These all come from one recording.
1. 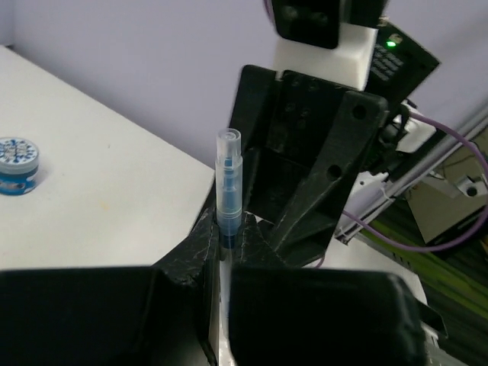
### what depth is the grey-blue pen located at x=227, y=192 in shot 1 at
10.8 cm

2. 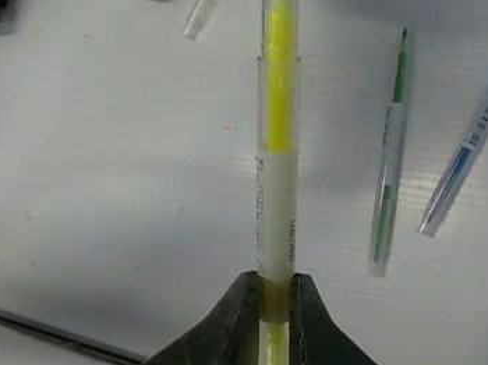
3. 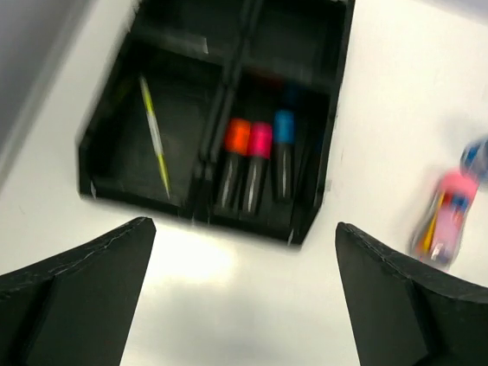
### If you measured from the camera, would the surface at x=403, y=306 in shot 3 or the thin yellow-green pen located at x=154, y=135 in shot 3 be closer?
the surface at x=403, y=306 in shot 3

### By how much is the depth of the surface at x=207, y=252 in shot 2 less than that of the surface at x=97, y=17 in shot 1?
29.6 cm

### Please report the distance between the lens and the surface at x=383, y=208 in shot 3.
42.8 cm

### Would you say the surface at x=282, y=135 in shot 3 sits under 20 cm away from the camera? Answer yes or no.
no

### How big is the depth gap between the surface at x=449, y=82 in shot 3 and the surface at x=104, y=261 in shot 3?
39.3 cm

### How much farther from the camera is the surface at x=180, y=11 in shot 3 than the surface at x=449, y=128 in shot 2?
14.9 cm

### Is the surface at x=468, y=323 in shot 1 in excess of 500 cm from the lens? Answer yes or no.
no

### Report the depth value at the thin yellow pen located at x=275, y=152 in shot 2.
12.5 cm

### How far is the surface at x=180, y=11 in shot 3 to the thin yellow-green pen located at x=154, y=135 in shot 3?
17.4 cm

